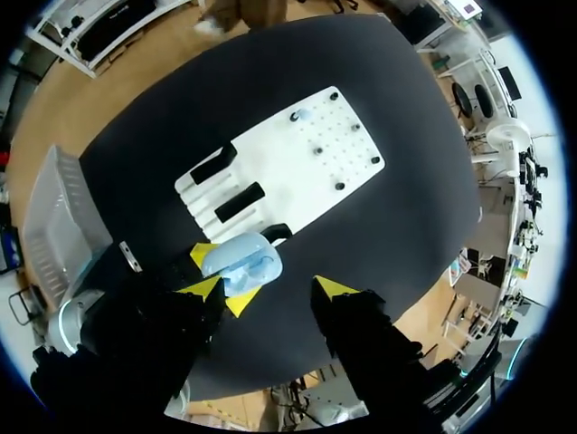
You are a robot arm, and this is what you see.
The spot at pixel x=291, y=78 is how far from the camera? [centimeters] 24.8 cm.
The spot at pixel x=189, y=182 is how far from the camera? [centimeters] 24.0 cm.
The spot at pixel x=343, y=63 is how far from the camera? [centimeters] 25.7 cm.
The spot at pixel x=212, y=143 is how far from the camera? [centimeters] 24.3 cm.
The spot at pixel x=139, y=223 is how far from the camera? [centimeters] 23.7 cm.
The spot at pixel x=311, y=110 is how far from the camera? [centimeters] 25.6 cm.
